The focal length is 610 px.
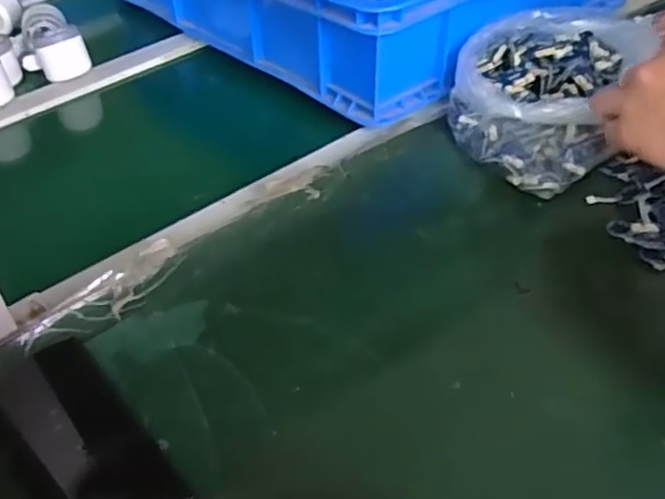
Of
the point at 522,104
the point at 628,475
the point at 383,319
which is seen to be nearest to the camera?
the point at 628,475

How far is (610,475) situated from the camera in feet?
1.183

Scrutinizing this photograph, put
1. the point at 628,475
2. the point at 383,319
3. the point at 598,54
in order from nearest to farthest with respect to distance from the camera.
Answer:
the point at 628,475, the point at 383,319, the point at 598,54

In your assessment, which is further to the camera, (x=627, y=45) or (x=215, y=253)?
(x=627, y=45)

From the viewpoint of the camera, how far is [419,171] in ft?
1.879

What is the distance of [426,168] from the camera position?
577 mm

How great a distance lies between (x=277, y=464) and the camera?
0.355 metres

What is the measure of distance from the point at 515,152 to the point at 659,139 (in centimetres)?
11.6

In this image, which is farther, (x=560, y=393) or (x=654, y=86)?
(x=654, y=86)

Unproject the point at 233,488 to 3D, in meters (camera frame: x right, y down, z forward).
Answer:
(-0.057, 0.138, 0.342)

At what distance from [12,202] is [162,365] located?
49.5 centimetres

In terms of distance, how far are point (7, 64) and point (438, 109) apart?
502 millimetres

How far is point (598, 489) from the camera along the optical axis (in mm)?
353

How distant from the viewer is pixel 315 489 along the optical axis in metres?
0.345

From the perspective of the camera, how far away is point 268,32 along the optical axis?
684mm

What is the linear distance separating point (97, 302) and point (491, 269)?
11.61 inches

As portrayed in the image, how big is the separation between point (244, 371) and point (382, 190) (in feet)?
0.722

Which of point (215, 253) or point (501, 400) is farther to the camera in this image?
point (215, 253)

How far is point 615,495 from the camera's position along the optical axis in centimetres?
35.1

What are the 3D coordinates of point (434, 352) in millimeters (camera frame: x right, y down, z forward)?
(67, 70, 428)

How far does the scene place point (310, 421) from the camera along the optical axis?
0.382m

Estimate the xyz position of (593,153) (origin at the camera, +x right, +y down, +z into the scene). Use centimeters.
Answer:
(21.3, -7.8, 55.7)

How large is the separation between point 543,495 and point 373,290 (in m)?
0.179
